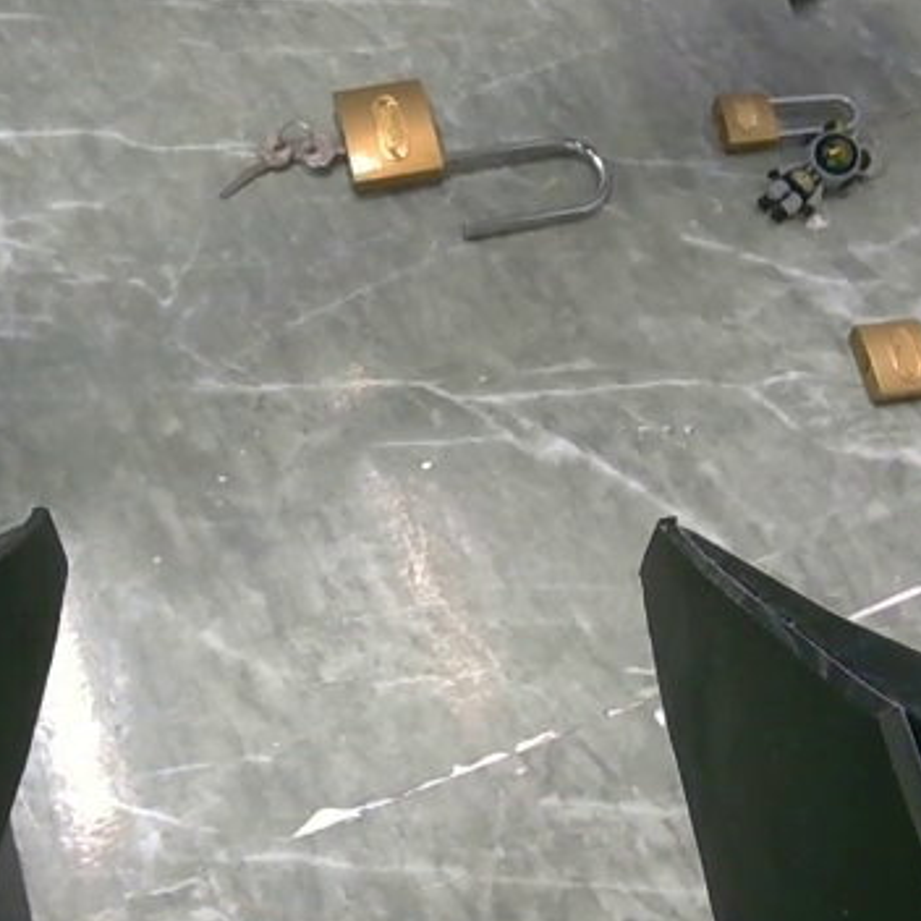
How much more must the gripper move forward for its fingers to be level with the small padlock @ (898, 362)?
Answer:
23.9 cm
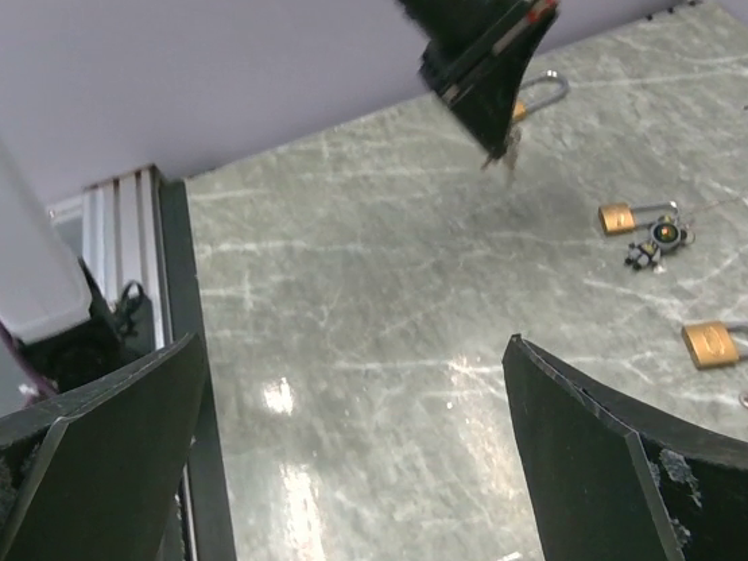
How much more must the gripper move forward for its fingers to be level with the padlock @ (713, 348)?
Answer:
15.6 cm
